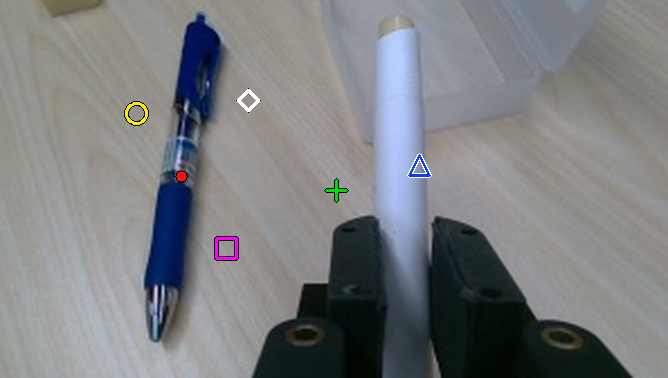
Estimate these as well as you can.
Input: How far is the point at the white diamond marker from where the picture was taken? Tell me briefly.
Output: Somewhere near 0.210 meters.
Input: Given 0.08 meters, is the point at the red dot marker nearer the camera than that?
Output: No
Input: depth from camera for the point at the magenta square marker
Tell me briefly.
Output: Maybe 0.172 meters.
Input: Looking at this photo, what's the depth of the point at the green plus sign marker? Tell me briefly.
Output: 0.183 meters from the camera.
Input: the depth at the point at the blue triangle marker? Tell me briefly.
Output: 0.093 meters or so.
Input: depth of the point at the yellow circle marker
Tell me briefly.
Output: That's 0.208 meters.
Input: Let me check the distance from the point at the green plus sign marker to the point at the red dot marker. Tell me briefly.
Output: It comes to 0.056 meters.
